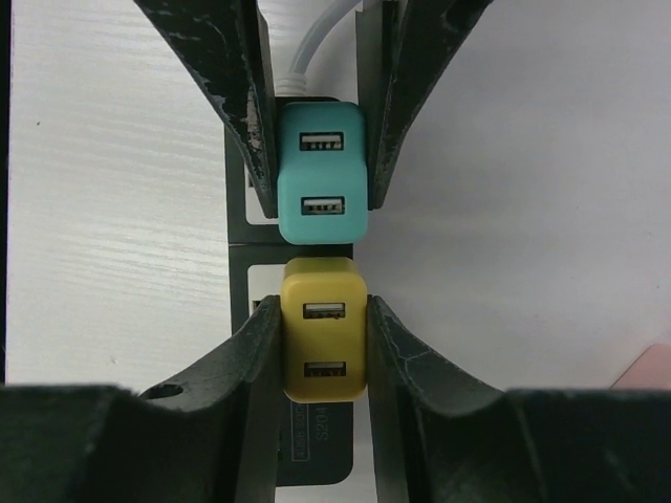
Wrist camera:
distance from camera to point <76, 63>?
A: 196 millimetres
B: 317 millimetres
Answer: A
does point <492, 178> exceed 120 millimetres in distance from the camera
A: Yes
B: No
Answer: A
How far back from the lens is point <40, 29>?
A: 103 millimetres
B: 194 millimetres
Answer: B
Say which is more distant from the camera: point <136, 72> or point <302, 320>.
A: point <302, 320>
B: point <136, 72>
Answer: B
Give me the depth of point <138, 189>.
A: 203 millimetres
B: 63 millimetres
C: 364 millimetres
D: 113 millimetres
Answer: A
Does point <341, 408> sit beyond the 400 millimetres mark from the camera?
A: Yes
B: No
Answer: B
